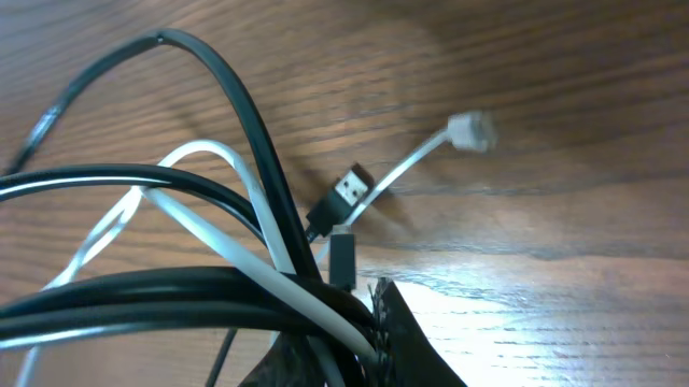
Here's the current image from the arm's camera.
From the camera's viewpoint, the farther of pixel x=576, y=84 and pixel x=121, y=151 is pixel x=121, y=151.
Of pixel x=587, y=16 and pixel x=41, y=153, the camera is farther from pixel x=41, y=153.
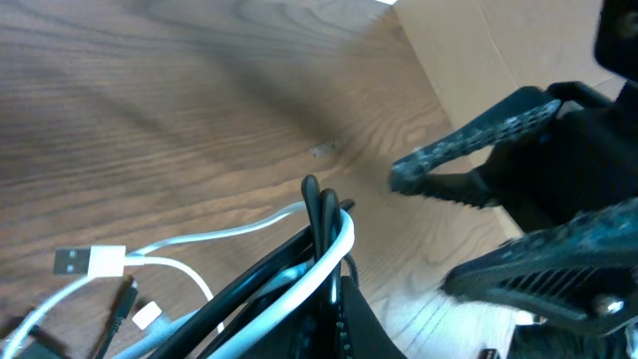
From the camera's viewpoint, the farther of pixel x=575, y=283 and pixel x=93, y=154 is pixel x=93, y=154.
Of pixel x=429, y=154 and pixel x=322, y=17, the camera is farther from pixel x=322, y=17.
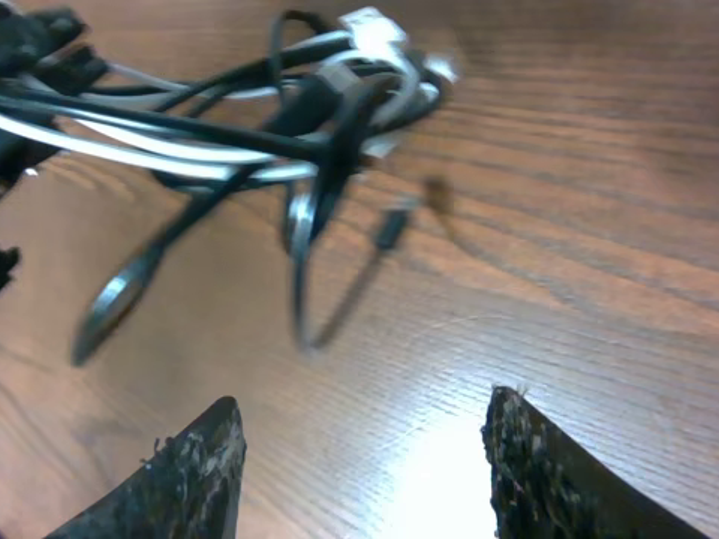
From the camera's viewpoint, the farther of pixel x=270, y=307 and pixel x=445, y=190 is pixel x=270, y=307.
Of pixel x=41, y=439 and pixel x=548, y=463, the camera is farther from pixel x=41, y=439.
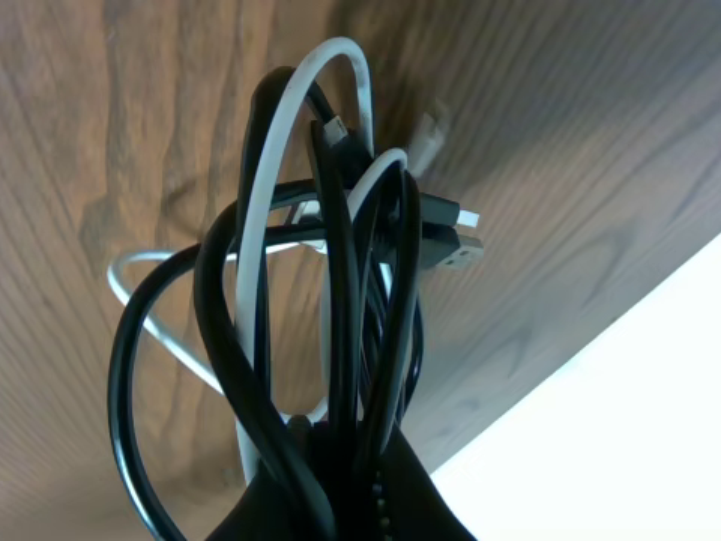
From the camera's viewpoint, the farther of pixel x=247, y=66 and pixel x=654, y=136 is pixel x=654, y=136.
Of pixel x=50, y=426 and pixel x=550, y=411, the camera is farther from pixel x=550, y=411.
